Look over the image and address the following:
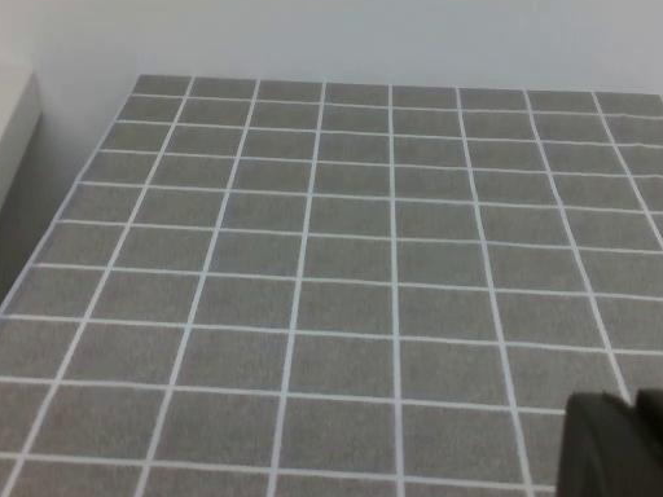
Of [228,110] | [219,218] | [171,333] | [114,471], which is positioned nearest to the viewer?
[114,471]

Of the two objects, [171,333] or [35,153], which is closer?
[171,333]

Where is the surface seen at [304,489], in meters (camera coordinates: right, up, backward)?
(-0.010, -0.091, -0.296)

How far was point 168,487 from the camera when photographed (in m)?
0.29

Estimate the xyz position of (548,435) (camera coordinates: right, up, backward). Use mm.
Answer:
(89, -77, -325)

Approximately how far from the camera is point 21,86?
52.1cm

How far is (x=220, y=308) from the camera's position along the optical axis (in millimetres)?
373

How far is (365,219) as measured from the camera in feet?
1.44

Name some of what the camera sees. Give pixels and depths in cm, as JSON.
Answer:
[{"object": "grey gridded mat", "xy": [336, 280], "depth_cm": 39.6}]

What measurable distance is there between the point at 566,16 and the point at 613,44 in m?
0.04

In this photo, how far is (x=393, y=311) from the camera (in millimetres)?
380

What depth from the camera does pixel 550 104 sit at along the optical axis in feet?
1.87

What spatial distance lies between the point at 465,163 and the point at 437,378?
190mm

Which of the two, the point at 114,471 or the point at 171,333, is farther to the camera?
the point at 171,333

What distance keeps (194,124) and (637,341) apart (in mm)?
299

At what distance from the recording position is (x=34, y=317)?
14.22 inches

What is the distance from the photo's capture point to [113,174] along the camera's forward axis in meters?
0.46

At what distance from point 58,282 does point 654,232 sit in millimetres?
323
